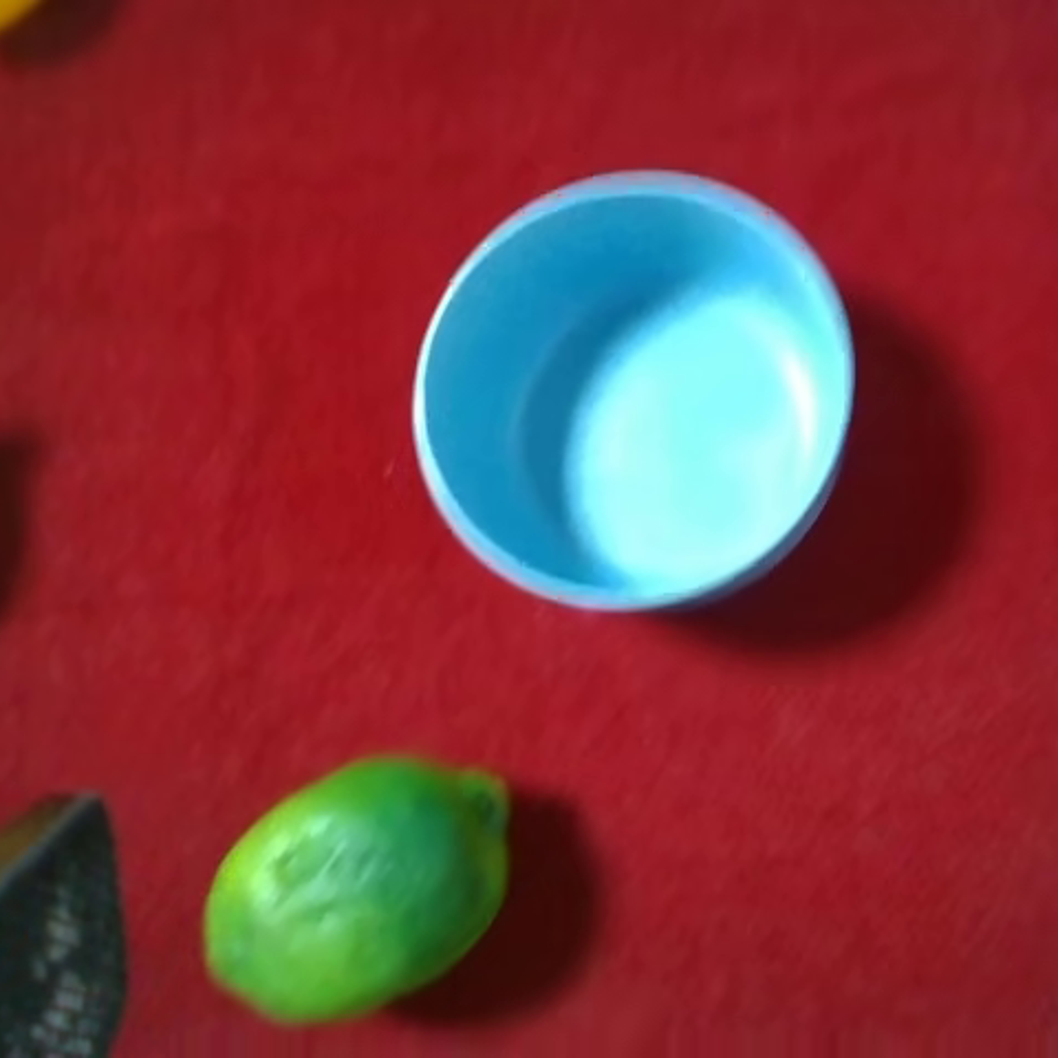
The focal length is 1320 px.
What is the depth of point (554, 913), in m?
0.380
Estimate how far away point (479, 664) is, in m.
0.397
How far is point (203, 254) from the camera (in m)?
0.443
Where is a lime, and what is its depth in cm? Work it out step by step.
Position in the image: (355, 889)
Edges: (207, 965), (509, 814)
Size in the image = sqrt((509 - 207)**2 + (965 - 814)**2) = 338 px
Actual size ~ 8.7 cm
Depth = focal length * actual size / size in the image = 1320 * 8.7 / 338 = 34.0 cm
